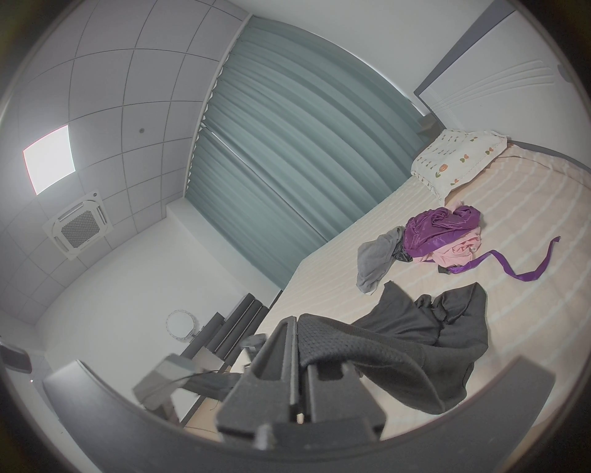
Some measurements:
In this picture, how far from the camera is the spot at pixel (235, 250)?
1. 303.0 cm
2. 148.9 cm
1
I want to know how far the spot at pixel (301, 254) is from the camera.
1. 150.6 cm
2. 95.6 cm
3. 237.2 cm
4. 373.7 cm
3
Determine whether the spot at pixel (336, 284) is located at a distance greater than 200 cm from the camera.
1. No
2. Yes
1
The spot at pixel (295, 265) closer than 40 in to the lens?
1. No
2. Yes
1
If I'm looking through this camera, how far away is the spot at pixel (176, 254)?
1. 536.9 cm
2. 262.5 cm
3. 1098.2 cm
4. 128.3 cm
2
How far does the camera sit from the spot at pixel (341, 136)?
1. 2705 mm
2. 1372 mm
2
